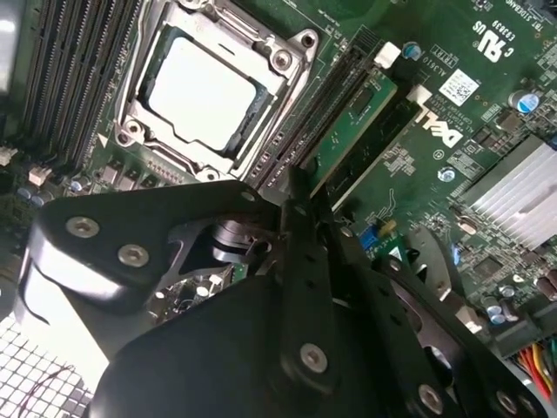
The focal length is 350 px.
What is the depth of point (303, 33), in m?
0.15
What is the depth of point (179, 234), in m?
0.09
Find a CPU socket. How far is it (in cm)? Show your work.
Pixel: (219, 82)
Edge pixels: (142, 66), (286, 115)
Span in the image = √((286 − 142)² + (115 − 66)²) = 152 px
Real span ≈ 7.1 cm
Depth = focal length × real span ÷ span in the image = 350 × 7.1 ÷ 152 = 16.3 cm
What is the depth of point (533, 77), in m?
0.15
